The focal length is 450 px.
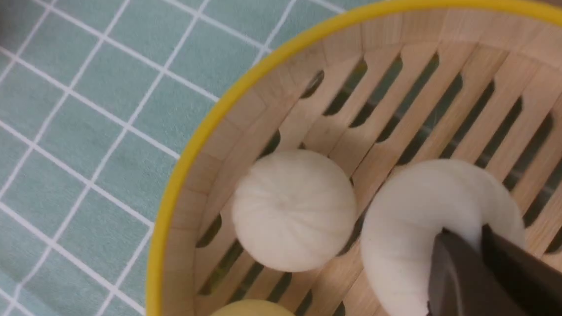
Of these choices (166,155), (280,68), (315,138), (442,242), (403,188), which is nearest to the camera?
(442,242)

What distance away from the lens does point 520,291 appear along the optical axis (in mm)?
84

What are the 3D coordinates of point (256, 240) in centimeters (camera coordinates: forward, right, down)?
(17.7, -1.0, 3.2)

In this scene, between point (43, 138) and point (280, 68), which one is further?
point (43, 138)

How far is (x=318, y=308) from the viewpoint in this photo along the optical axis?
200 mm

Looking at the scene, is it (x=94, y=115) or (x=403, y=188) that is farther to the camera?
(x=94, y=115)

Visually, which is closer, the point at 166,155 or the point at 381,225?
the point at 381,225

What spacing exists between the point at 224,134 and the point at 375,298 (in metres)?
0.099

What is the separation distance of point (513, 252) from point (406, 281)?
31 millimetres

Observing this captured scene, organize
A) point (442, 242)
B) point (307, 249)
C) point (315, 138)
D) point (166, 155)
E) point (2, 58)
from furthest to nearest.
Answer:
point (2, 58) → point (166, 155) → point (315, 138) → point (307, 249) → point (442, 242)

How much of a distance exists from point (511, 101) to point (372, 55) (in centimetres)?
6.6

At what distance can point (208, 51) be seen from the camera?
11.20 inches

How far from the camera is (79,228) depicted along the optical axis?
0.264 m

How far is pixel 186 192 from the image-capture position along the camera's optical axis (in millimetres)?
191

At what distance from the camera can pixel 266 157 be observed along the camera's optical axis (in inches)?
7.43

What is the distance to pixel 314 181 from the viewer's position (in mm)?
177

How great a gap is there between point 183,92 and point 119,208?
0.260 feet

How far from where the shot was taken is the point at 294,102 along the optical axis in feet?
0.722

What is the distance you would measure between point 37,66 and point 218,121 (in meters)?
0.180

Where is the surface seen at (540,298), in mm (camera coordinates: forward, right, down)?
(81, 47, 26)

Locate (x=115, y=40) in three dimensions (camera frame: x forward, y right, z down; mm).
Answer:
(299, -109, -77)

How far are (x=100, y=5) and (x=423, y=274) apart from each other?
0.928ft

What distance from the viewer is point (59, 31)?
30.6 cm
